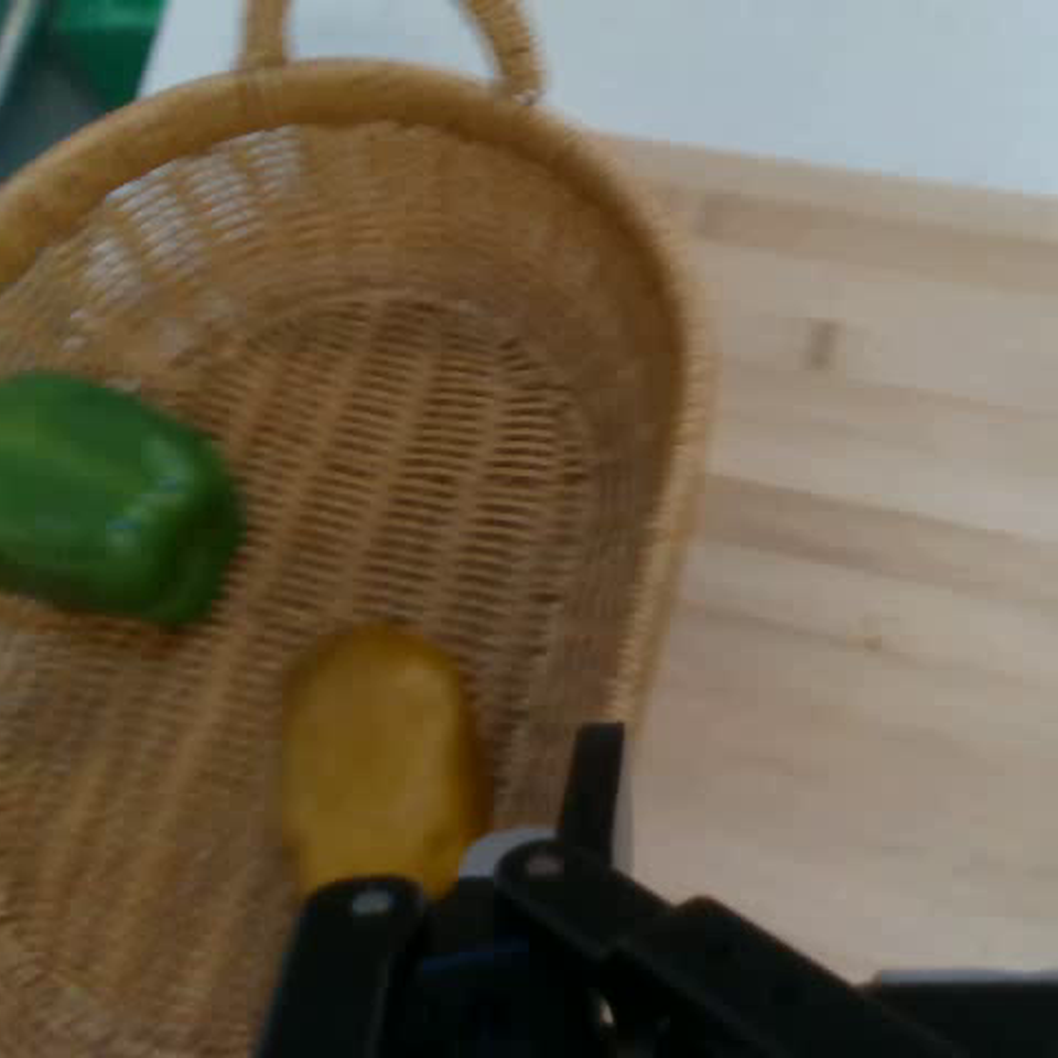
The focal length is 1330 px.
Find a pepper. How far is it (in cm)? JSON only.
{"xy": [100, 532], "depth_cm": 38.8}
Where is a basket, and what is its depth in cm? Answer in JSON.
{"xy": [627, 395], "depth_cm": 44.1}
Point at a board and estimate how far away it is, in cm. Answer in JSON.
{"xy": [1026, 662], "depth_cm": 40.7}
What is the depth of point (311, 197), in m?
0.483
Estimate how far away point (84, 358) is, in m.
0.473
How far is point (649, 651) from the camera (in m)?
0.347
